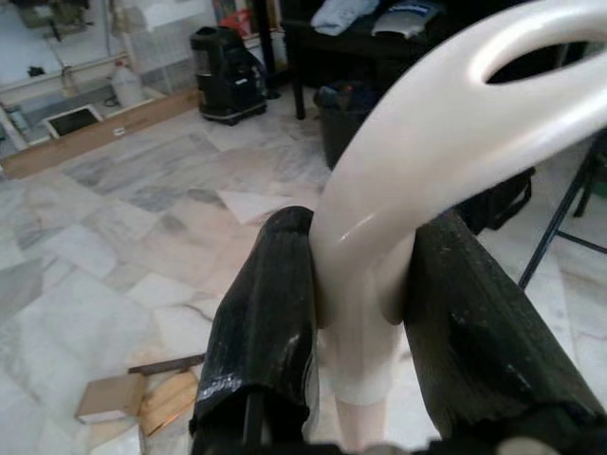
1. I'm checking: point column 362, row 344 further than 10 centimeters from the camera? (yes/no)
no
2. Tell me the distance between the camera and point column 594, row 268. [cm]
101.9 centimeters
3. 90 centimeters: is point column 105, row 287 farther than that from the camera? (yes/no)
yes
4. Point column 30, row 298 closer than point column 565, row 421? (yes/no)
no
5. Find the real distance, not the image one, between point column 30, row 298 and point column 565, row 421. [cm]
138.0 centimeters
6. If I'm looking through this camera, how far away is point column 575, row 89 (cm)?
8.3 centimeters
7. Let me know the depth of point column 333, row 327. [cm]
8.2 centimeters
